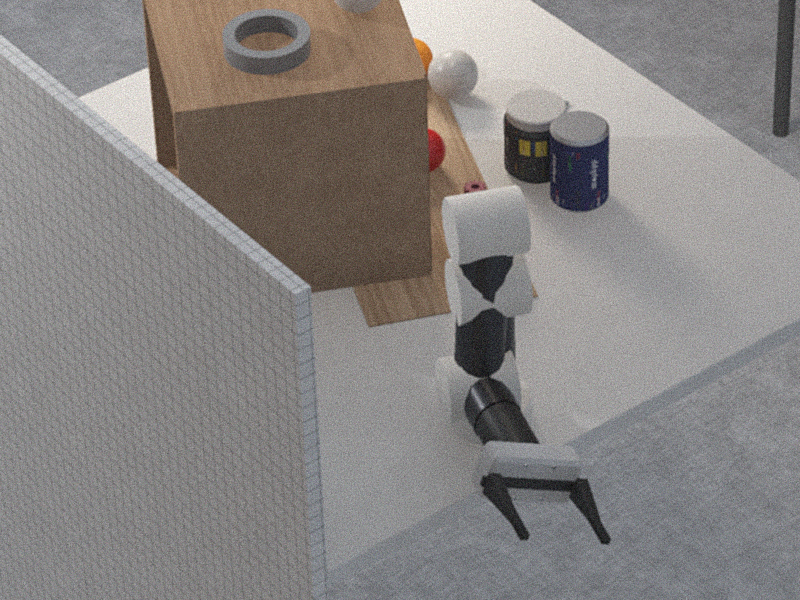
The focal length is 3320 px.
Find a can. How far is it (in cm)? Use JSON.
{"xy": [579, 161], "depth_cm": 412.2}
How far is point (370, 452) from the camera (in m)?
3.826
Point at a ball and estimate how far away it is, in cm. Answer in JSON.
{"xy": [453, 74], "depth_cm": 432.7}
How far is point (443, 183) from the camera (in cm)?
422.8
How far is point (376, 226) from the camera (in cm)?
401.6
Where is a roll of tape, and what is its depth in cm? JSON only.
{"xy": [266, 58], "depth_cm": 389.9}
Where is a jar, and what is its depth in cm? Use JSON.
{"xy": [530, 134], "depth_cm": 417.6}
